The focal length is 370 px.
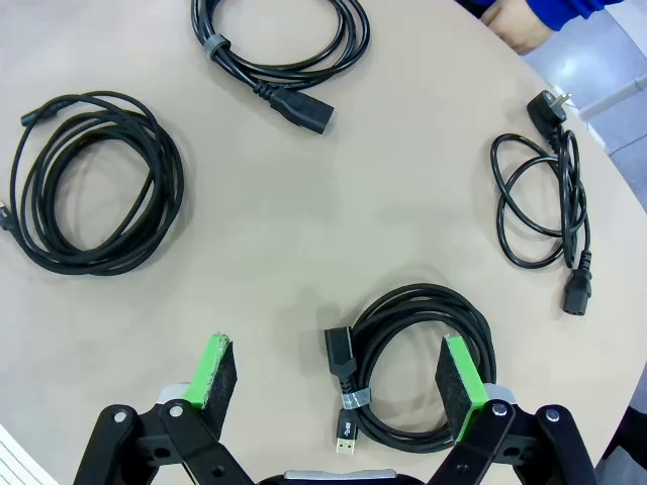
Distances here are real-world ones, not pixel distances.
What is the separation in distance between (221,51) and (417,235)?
0.683ft

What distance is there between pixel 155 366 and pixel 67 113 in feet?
0.71

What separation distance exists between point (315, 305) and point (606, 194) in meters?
0.35

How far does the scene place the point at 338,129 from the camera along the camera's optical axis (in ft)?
0.90

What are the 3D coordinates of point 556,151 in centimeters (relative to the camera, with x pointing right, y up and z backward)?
(23.2, 10.0, -30.5)

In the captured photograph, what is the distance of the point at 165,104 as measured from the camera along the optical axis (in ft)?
0.82

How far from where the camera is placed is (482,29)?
31.9 centimetres

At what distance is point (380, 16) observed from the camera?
0.30 m

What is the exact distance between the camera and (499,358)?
0.904ft

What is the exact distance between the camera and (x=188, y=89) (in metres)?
0.26

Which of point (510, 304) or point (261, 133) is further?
point (510, 304)

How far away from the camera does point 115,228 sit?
0.770ft

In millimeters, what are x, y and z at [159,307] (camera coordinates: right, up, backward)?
(-115, -40, -235)

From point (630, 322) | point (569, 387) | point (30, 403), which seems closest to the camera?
point (30, 403)

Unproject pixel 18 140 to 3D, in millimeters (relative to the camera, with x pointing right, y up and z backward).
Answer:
(-263, 94, -224)

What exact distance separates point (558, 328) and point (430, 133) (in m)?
0.22

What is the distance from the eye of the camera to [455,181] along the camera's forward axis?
286 mm

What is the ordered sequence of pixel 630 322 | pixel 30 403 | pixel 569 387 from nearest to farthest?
1. pixel 30 403
2. pixel 569 387
3. pixel 630 322

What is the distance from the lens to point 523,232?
0.962ft

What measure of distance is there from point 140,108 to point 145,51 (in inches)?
2.61

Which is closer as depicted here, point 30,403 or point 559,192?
point 30,403

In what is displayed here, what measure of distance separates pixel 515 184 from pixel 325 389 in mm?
240
